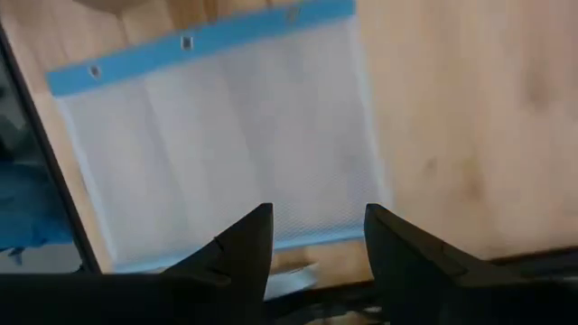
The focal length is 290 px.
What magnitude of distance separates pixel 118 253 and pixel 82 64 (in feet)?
0.727

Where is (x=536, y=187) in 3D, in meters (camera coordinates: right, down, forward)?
(0.236, 0.022, 0.278)

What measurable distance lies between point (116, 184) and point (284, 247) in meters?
0.208

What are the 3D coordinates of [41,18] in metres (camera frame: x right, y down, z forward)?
(-0.269, -0.157, 0.312)

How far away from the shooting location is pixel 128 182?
0.334 meters

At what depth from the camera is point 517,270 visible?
0.282m

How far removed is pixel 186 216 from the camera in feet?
1.092

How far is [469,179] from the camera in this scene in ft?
0.933

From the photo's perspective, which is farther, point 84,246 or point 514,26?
point 84,246

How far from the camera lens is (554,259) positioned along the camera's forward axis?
0.919ft

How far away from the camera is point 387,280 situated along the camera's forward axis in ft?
0.277

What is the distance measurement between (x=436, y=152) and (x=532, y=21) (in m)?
0.137

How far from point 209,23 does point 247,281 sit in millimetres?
287

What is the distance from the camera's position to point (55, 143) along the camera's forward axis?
0.336 metres

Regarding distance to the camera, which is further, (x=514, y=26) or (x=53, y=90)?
(x=53, y=90)

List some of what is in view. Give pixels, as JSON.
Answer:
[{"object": "clear pouch", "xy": [226, 135]}]

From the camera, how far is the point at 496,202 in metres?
0.285
